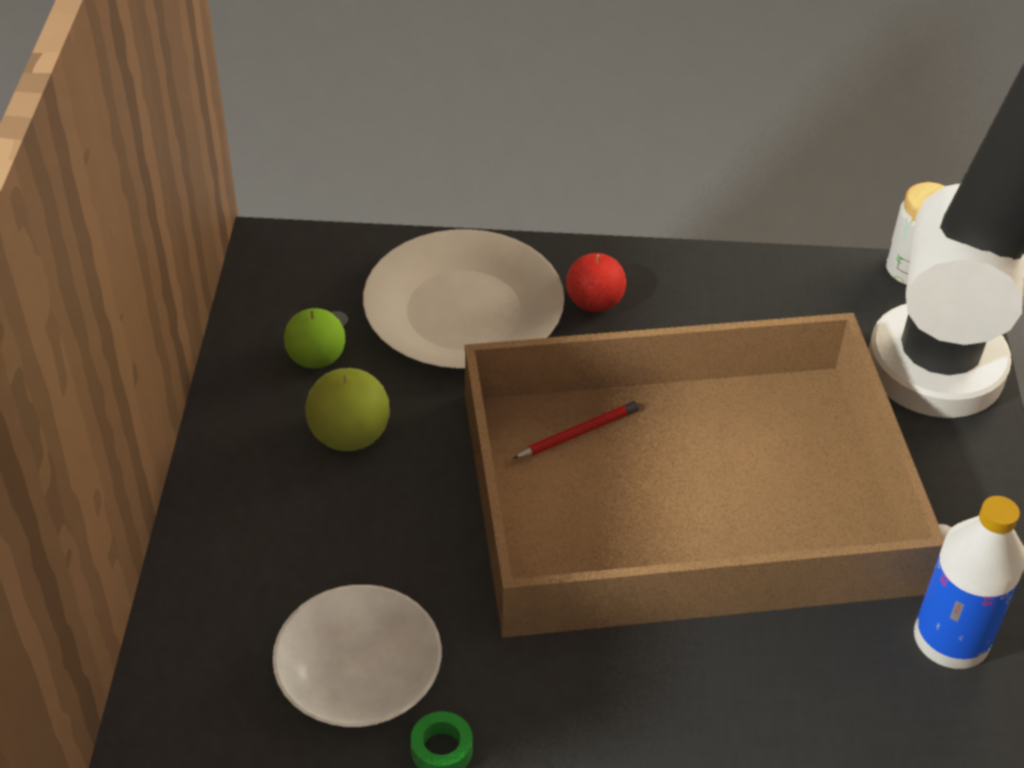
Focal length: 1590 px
- Is the marker at (579, 430) set back farther from the camera than the point at (891, 190)? Return a boolean.
- false
- Please verify whether the lens is less than 0.9 m from the bottle at (971, 586). Return a boolean.
- false
- Estimate the distance between the camera and the plate at (461, 294). Answer in m. Round it.
- 1.7 m
- Find the distance between the point at (960, 168) and the camera. Answer in m. Round it.
- 3.2 m
- please estimate depth for the point at (1001, 173)
Answer in m. Round it.
- 1.4 m
- Looking at this photo, what's the depth of the point at (650, 498) (m)? Round it.
- 1.5 m
- Range to the point at (7, 585) (m)? Round it.
- 1.1 m
- Estimate the distance between the camera and the point at (867, 273). Answer in m. Round it.
- 1.8 m
